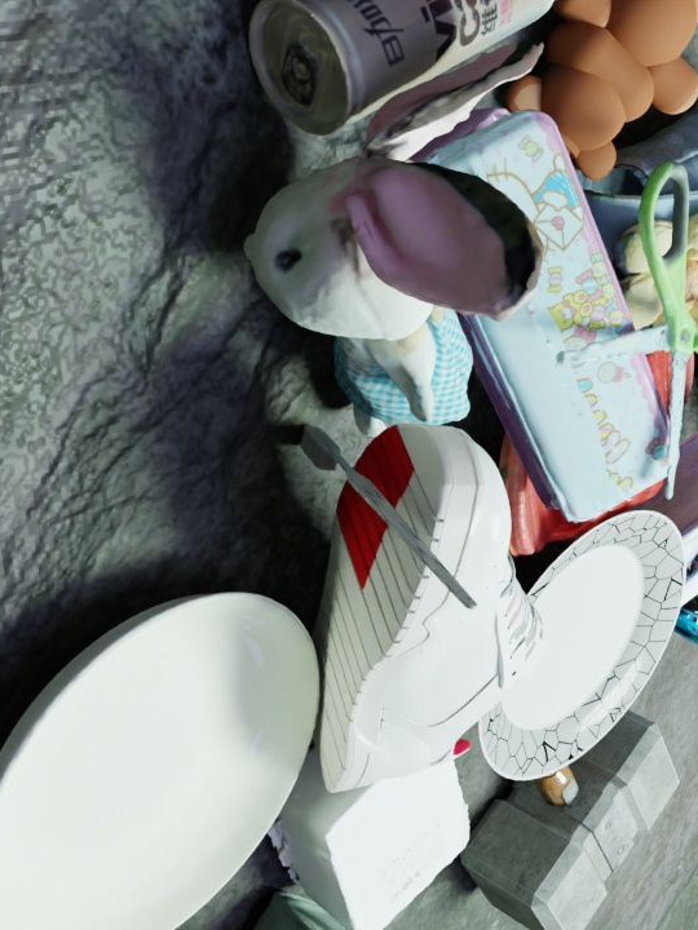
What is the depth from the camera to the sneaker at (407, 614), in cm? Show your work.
Opposite edges: (417, 424), (410, 775)
Physical size parallel to the image plane ≈ 16.8 cm
Size in the image = √((417 - 410)² + (775 - 424)²) = 351 px
Focal length ≈ 1190 px
Distance = focal length · physical size / size in the image = 1190 · 16.8 / 351 = 57.0 cm
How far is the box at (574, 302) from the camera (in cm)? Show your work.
Opposite edges: (472, 121), (614, 509)
Physical size parallel to the image plane ≈ 20.6 cm
Size in the image = √((614 - 472)² + (509 - 121)²) = 413 px
Distance = focal length · physical size / size in the image = 1190 · 20.6 / 413 = 59.4 cm
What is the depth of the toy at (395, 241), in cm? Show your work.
Opposite edges: (442, 76), (442, 423)
Physical size parallel to the image plane ≈ 14.4 cm
Size in the image = 423 - 76 = 347 px
Distance = focal length · physical size / size in the image = 1190 · 14.4 / 347 = 49.4 cm
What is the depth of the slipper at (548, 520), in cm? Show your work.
Opposite edges: (505, 486), (695, 375)
Physical size parallel to the image plane ≈ 13.6 cm
Size in the image = √((695 - 505)² + (486 - 375)²) = 220 px
Distance = focal length · physical size / size in the image = 1190 · 13.6 / 220 = 73.6 cm
